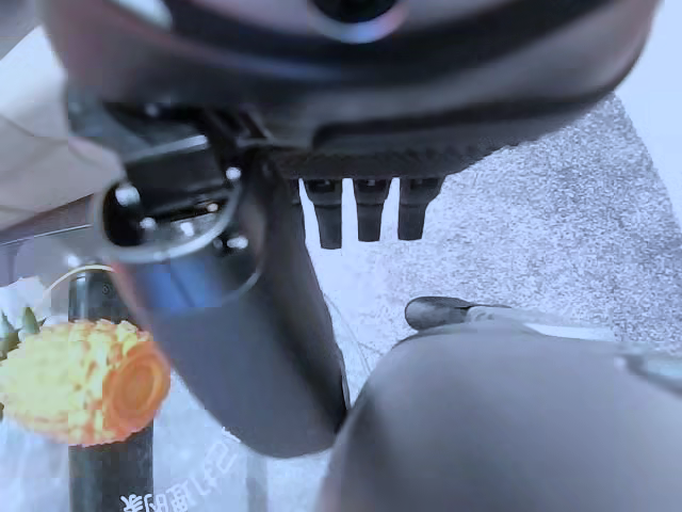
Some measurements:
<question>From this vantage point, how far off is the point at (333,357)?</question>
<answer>78 mm.</answer>
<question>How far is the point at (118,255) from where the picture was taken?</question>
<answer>49 mm.</answer>
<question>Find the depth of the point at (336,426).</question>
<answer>88 mm.</answer>
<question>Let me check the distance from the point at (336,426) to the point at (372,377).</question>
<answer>35 mm.</answer>
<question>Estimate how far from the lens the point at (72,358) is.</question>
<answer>266 mm.</answer>
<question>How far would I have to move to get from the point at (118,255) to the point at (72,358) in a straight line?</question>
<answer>296 mm.</answer>
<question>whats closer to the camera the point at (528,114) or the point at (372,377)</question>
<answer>The point at (528,114).</answer>
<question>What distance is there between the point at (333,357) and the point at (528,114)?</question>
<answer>63 mm.</answer>
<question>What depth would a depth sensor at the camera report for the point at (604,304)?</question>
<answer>531 mm.</answer>
